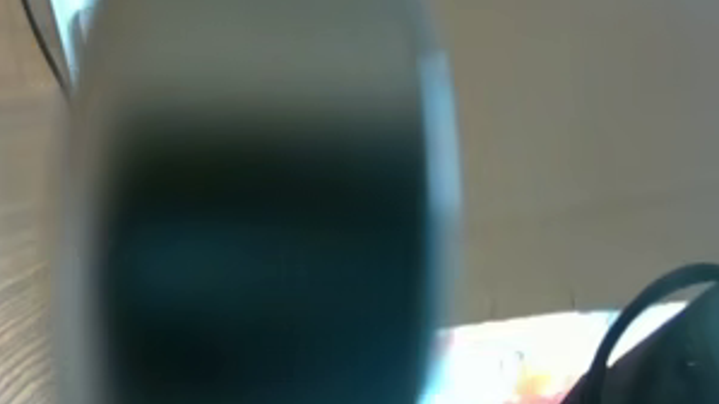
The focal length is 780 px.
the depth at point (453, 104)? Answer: Approximately 97.3 cm.
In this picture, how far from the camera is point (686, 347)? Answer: Approximately 24.7 cm.
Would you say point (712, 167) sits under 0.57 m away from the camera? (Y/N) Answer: N.
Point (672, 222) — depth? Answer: Approximately 100.9 cm.
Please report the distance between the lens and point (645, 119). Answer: Approximately 97.6 cm.
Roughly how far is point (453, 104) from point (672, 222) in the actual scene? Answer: Approximately 30.7 cm.
